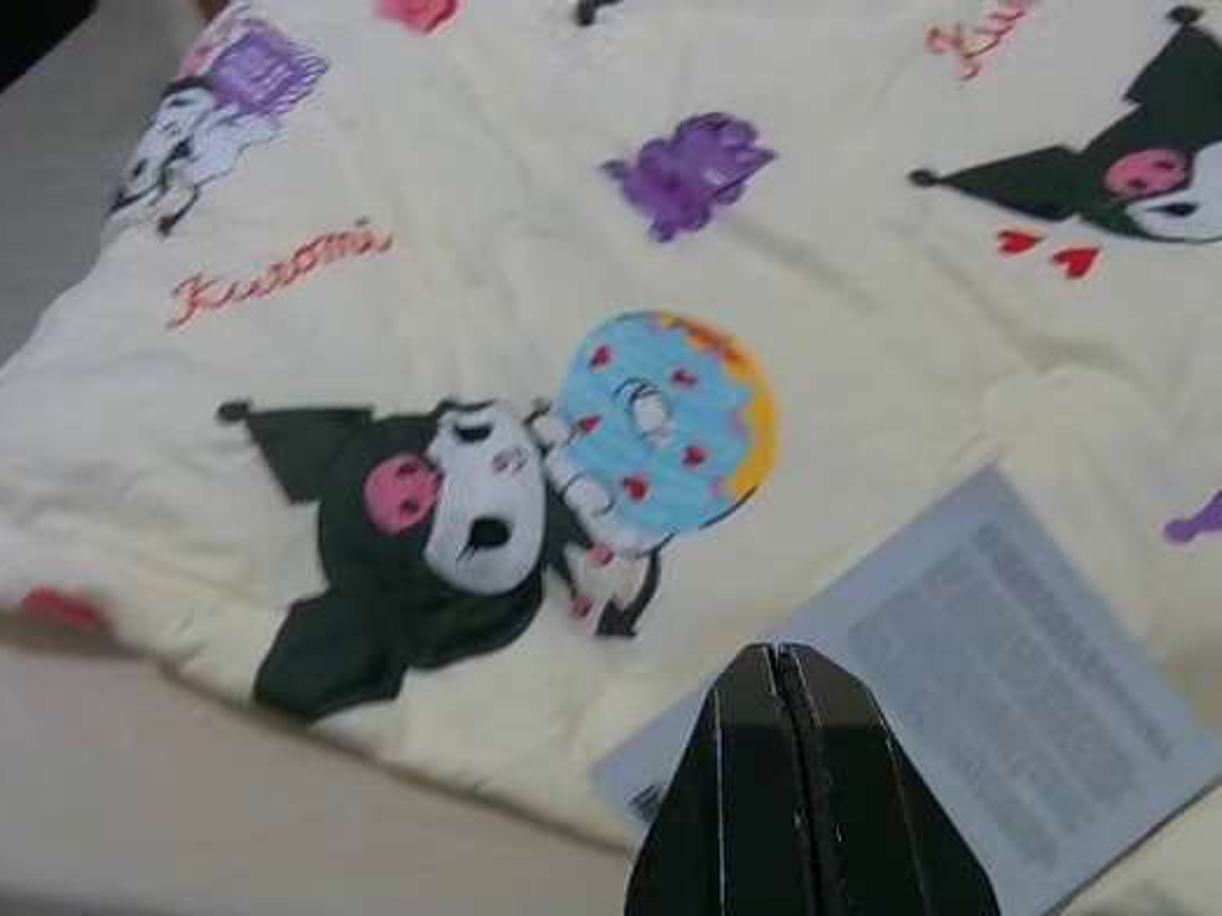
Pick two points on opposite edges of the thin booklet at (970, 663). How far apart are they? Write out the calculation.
Real span ≈ 14.0 cm
Edge pixels: (877, 549), (1123, 851)
Span in pixels = √((1123 - 877)² + (851 - 549)²) = 390 px
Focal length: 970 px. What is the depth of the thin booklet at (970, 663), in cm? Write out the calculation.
Distance = focal length · real span / span in pixels = 970 · 14.0 / 390 = 34.8 cm
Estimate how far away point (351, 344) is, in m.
0.529
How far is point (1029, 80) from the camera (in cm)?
57.3
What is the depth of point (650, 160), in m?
0.585
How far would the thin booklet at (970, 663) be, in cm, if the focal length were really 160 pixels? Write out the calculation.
Distance = focal length · real span / span in pixels = 160 · 14.0 / 390 = 5.7 cm
